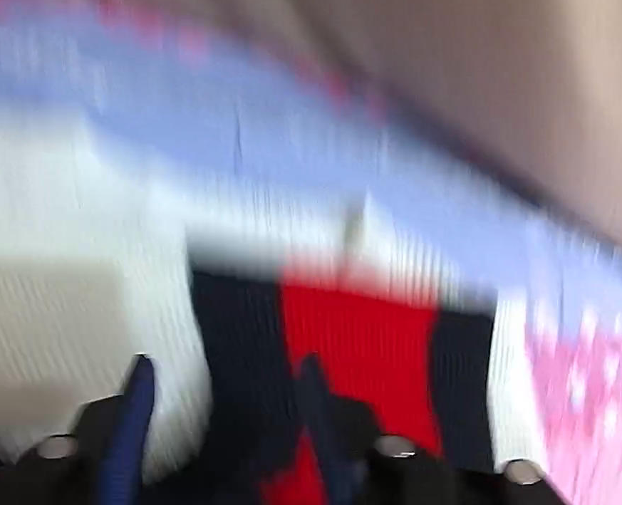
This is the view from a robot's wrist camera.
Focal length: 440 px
1. I need to know which of the surface at (359, 268) and the surface at (260, 102) is farther from the camera.
the surface at (260, 102)
2. Which is further off, the surface at (514, 256) or the surface at (1, 154)?
the surface at (514, 256)
3. What's the depth to the surface at (226, 422)? Round it.
0.20 m
4. Estimate the camera's range to the surface at (373, 358). Round it.
0.27 m
5. Estimate, in the real 3D scene, the distance from the surface at (1, 154) to the surface at (373, 358). Round it.
0.26 m
